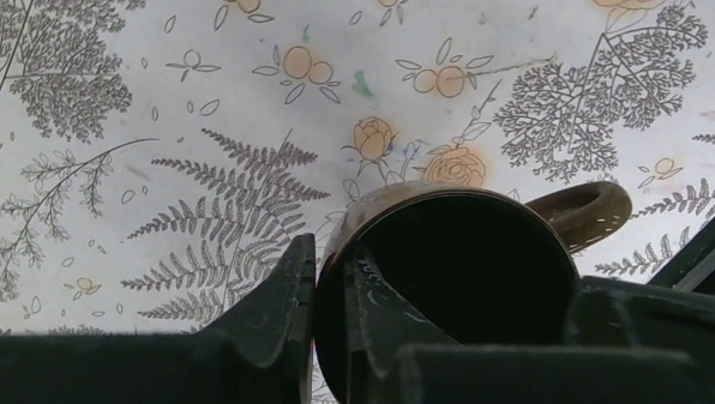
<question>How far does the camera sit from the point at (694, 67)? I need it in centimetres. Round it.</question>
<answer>20 cm</answer>
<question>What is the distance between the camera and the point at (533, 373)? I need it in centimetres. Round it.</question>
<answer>3 cm</answer>
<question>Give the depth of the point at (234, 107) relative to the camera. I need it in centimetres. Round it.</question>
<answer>21 cm</answer>
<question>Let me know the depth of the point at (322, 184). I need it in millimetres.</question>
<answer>226 mm</answer>
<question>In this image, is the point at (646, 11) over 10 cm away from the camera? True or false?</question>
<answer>true</answer>
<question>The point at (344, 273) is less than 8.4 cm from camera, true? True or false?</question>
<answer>false</answer>
